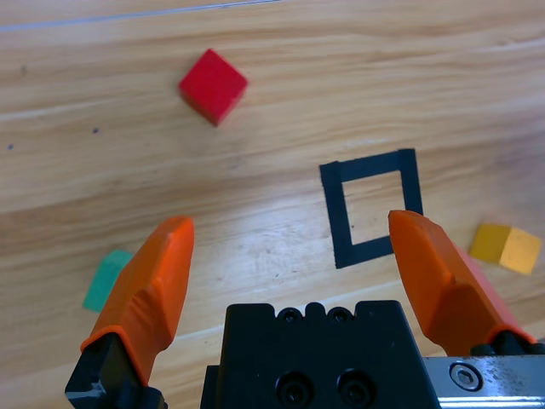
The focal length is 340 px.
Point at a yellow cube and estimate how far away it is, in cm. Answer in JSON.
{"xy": [506, 246], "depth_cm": 32.0}
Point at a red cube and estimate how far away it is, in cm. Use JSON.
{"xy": [213, 87], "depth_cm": 25.8}
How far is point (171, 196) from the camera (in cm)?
29.7
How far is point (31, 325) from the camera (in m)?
0.284
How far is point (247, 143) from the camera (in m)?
0.306
